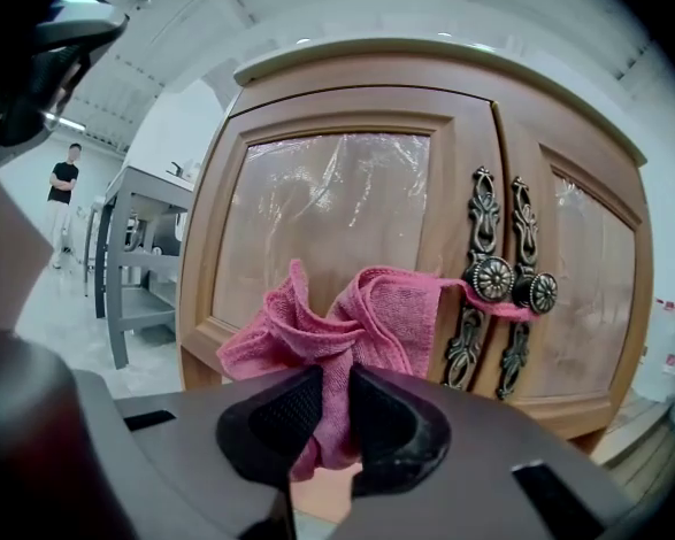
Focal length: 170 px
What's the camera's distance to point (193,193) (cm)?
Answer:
The camera is 15.8 cm from point (193,193).
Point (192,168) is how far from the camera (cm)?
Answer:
Looks like 247.2 cm.
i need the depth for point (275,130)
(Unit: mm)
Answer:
138 mm or so.
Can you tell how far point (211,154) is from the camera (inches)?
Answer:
Approximately 6.1 in.
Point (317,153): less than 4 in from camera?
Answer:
no
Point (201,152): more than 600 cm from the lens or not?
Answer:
no
